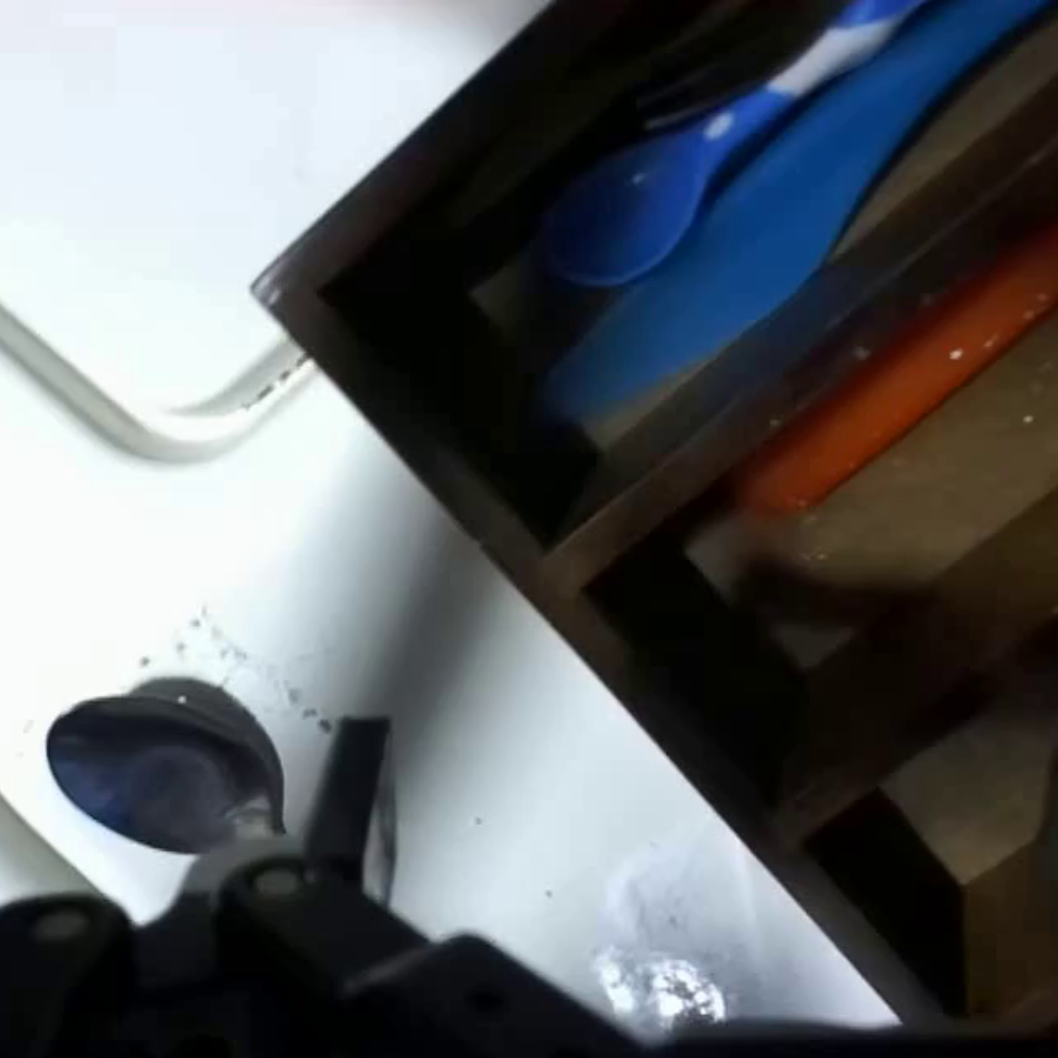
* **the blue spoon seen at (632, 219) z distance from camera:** 23.2 cm
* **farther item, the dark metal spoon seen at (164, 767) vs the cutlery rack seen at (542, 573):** the dark metal spoon
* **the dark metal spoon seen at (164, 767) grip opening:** 4.6 cm
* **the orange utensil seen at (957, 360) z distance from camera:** 24.7 cm
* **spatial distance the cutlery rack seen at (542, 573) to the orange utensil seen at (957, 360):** 9.8 cm
